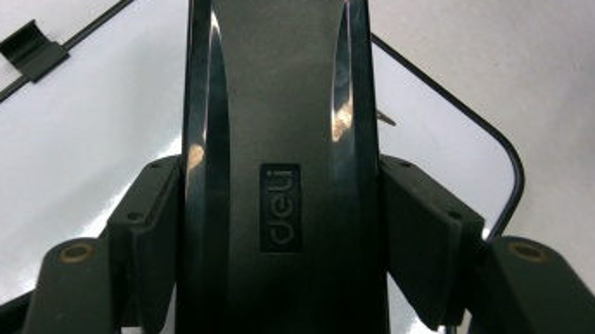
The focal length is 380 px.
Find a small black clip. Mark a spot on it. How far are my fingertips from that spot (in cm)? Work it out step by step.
Where the fingertips would meet: pixel (277, 180), depth ≈ 11.4 cm
Small black clip: pixel (35, 54), depth ≈ 13.6 cm
Ahead = object depth − fingertip depth = 13.6 − 11.4 = 2.2 cm
Right of the fingertips ≈ -8.6 cm
Down from the fingertips ≈ -4.5 cm
Distance = √(ahead² + right² + down²) = √(2.2² + (-8.6)² + (-4.5)²) = 10.0 cm
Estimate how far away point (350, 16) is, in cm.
8.9
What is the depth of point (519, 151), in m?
0.153
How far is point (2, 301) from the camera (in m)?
0.109
